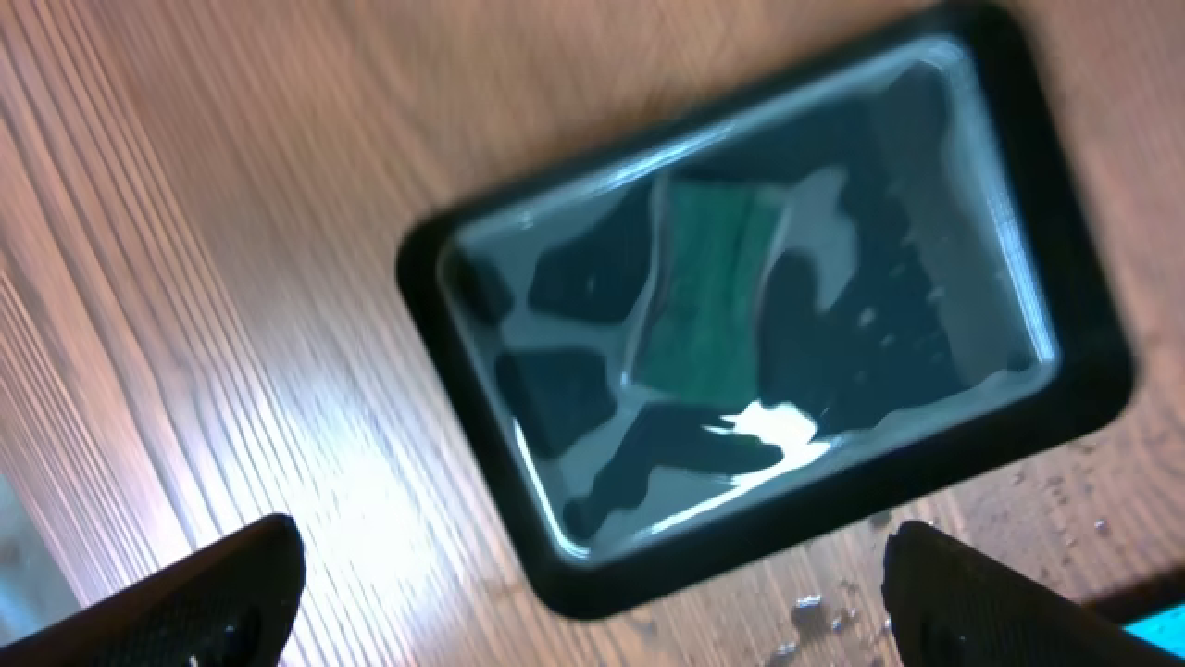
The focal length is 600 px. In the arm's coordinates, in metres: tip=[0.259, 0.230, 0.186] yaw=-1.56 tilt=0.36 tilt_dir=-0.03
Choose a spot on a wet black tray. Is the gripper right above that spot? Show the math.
Wet black tray: pixel (767, 323)
Going straight down, the gripper lands at: (586, 370)
Error right in the picture ≈ 0.083 m
Error up in the picture ≈ 0.023 m
Picture right, in the arm's axes = (cos(yaw), sin(yaw)) = (cos(-1.56), sin(-1.56)) = (0.011, -1.000)
Picture up, in the arm's axes = (-sin(yaw), cos(yaw)) = (1.000, 0.011)
Move = error right × picture right + error up × picture up = 0.083 × (0.011, -1.000) + 0.023 × (1.000, 0.011) = (0.024, -0.083) m
Goal = tip + move = (0.259, 0.230) + (0.024, -0.083) = (0.283, 0.147) m
Distance to move = √(0.024² + (-0.083)²) = 0.086 m
Lined up (within 0.02 m)? 0.086 ≥ 0.02, so no
